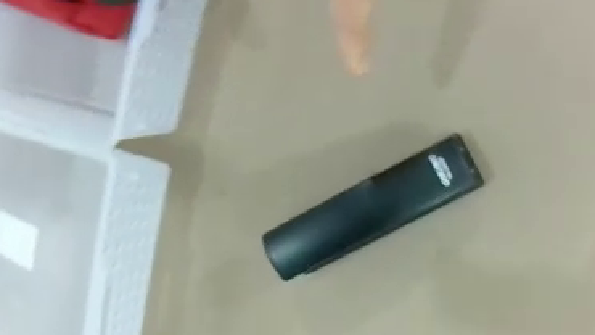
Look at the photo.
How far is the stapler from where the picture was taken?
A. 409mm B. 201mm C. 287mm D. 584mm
C.
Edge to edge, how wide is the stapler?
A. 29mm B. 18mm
A.
